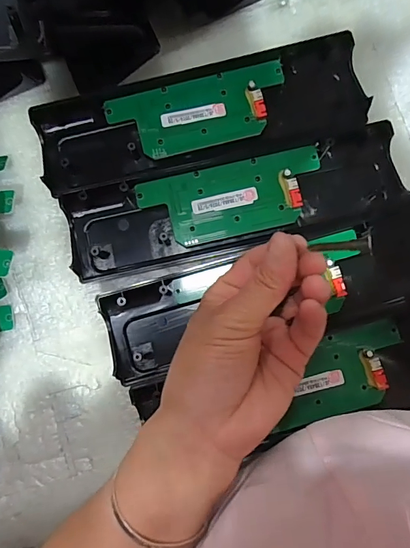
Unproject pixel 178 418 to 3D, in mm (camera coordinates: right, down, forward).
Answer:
(-13, 71, 197)

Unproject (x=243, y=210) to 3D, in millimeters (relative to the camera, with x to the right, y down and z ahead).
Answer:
(29, -47, 297)

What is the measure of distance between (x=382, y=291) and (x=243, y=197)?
0.402 feet

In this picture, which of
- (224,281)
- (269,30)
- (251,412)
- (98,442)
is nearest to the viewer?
(251,412)

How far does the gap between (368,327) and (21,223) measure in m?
0.274

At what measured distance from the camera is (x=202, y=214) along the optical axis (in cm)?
29.7

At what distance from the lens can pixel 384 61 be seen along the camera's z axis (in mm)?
314

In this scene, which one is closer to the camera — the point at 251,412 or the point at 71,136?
the point at 251,412

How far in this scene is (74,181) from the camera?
30.6cm

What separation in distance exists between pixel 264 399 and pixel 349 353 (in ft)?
0.352

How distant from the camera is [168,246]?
0.988 feet

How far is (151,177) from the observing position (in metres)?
0.299

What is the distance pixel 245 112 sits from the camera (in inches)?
11.92

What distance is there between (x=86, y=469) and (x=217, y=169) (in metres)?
0.241

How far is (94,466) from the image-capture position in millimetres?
289

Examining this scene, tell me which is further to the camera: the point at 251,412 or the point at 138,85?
the point at 138,85

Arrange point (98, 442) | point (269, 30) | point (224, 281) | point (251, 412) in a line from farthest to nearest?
point (269, 30) > point (98, 442) > point (224, 281) > point (251, 412)

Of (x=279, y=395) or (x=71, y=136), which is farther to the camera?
(x=71, y=136)

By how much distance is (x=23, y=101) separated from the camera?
1.061 ft

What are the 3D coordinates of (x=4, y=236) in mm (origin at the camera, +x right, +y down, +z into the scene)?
(-155, -29, 308)

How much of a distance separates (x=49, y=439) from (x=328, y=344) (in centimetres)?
21.5

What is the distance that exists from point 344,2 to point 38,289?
33.2 centimetres

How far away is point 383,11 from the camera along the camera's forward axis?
12.48 inches
